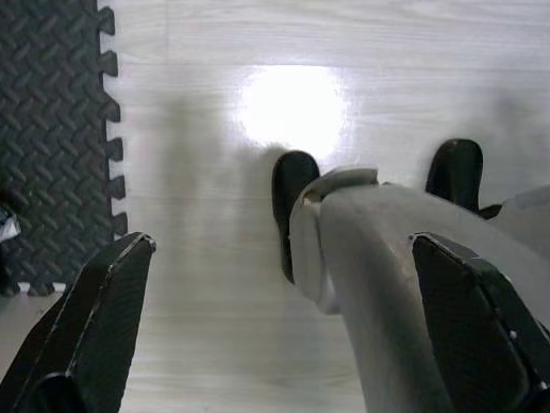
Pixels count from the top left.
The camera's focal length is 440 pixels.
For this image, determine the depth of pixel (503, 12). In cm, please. 56.9
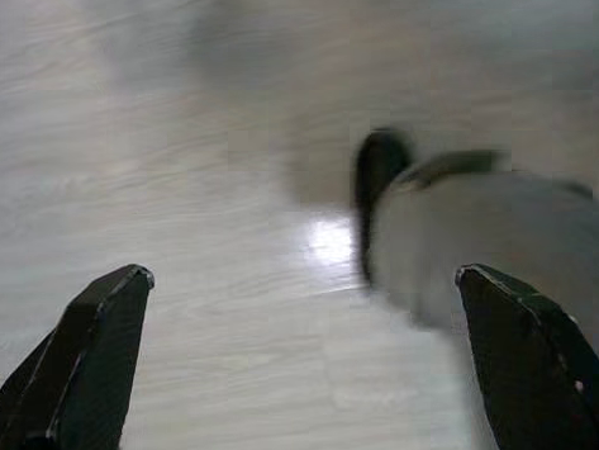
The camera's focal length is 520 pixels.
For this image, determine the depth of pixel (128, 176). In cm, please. 56.9
